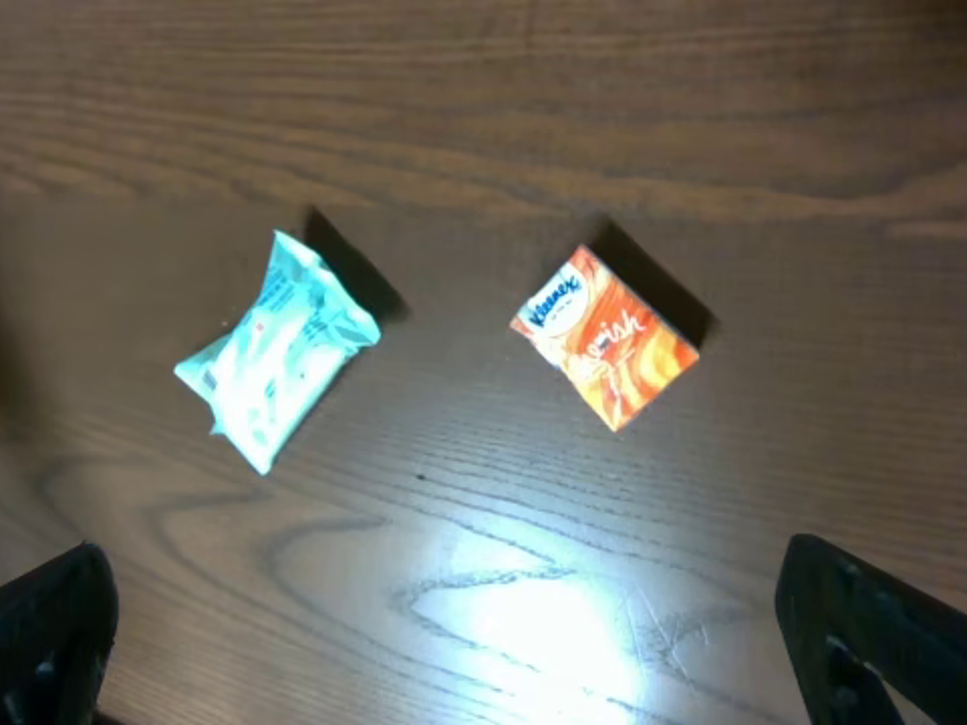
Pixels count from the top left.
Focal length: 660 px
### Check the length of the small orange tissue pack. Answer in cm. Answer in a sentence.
The estimated length of the small orange tissue pack is 6.9 cm.

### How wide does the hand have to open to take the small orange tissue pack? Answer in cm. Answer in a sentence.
The estimated width of the small orange tissue pack is 4.7 cm.

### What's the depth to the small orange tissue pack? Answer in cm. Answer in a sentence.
The camera sees the small orange tissue pack at a depth of 29.4 cm.

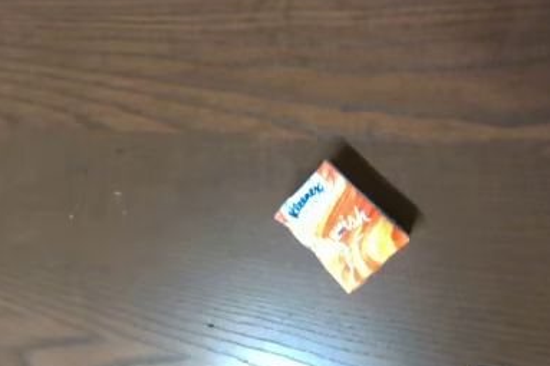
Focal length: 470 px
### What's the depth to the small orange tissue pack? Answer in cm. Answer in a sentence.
The camera sees the small orange tissue pack at a depth of 29.5 cm.

